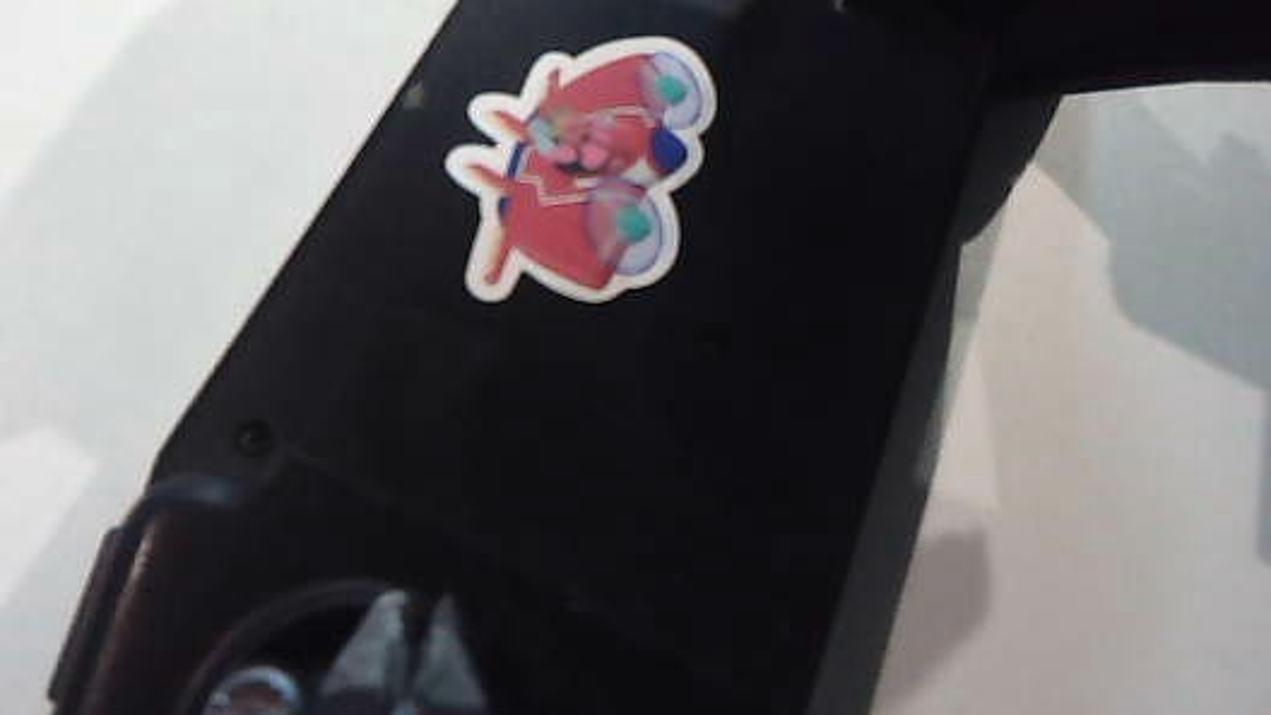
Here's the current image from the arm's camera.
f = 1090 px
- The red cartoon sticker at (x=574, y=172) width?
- Around 3.3 cm across.
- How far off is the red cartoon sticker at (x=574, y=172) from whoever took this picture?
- 14.6 cm from the camera.
